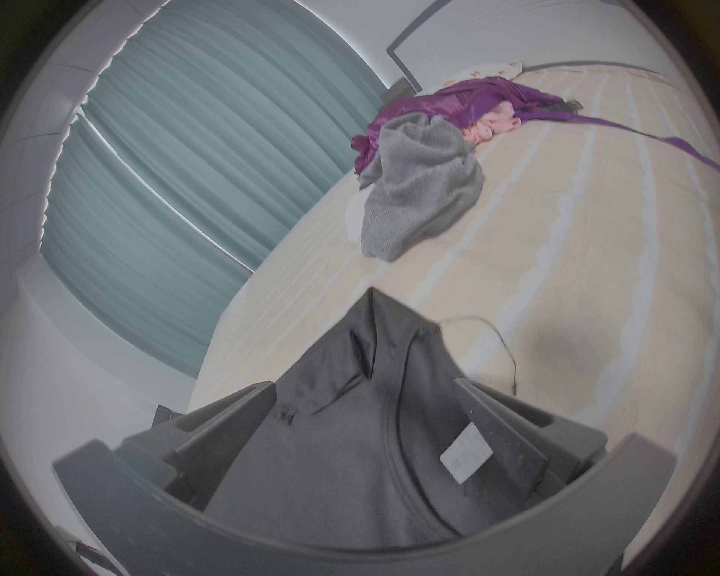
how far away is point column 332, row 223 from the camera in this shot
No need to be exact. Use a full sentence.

From the lens, point column 332, row 223 is about 0.50 m away.

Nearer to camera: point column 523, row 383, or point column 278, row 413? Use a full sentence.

In the depth comparison of point column 523, row 383 and point column 278, row 413, the closer one is point column 523, row 383.

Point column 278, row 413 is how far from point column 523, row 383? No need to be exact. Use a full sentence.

The actual distance between point column 523, row 383 and point column 278, row 413 is close to 0.24 m.

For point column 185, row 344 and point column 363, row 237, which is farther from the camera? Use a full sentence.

Of point column 185, row 344 and point column 363, row 237, the one with the larger depth is point column 185, row 344.

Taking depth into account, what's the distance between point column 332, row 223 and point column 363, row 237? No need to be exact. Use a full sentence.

The segment joining point column 332, row 223 and point column 363, row 237 has a length of 0.28 m.

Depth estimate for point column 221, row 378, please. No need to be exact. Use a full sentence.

Point column 221, row 378 appears at a camera distance of 0.42 m.

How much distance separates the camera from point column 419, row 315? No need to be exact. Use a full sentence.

In camera coordinates, point column 419, row 315 has a depth of 0.16 m.

